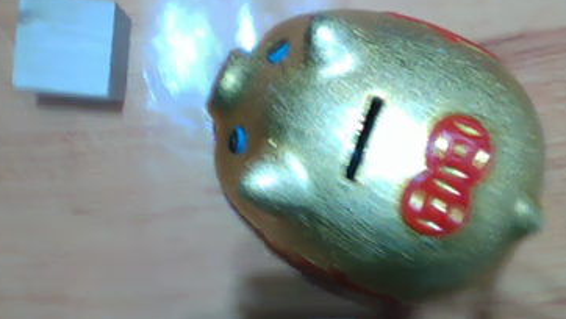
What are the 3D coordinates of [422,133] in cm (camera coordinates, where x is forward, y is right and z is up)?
(29.5, 5.6, 1.0)

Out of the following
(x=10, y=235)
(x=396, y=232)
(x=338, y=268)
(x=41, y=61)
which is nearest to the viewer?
(x=396, y=232)

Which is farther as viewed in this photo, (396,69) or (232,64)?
(232,64)

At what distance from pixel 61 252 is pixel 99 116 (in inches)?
3.29

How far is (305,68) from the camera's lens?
1.015 feet

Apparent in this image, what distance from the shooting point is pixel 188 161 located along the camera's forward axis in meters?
0.411

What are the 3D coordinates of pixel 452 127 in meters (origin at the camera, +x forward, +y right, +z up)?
(0.296, 0.068, 0.013)

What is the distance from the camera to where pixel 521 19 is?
0.420 m

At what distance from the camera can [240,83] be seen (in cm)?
33.3

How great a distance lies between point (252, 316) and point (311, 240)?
0.119 metres

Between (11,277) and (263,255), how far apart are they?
150 millimetres

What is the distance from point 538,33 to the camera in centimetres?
42.1

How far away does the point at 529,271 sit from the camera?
423 millimetres

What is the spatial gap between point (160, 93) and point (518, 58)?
20.6cm

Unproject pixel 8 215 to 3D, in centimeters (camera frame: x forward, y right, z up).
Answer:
(40.4, -16.2, -3.3)

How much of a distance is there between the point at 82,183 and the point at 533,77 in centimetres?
26.7

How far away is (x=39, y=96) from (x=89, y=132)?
0.119 ft

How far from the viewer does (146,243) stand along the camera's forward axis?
41.0 centimetres

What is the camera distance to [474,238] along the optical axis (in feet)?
0.999

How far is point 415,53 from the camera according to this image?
0.307m

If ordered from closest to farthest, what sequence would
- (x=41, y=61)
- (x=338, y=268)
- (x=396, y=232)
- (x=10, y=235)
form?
(x=396, y=232) < (x=338, y=268) < (x=41, y=61) < (x=10, y=235)

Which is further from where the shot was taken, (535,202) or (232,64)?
(232,64)
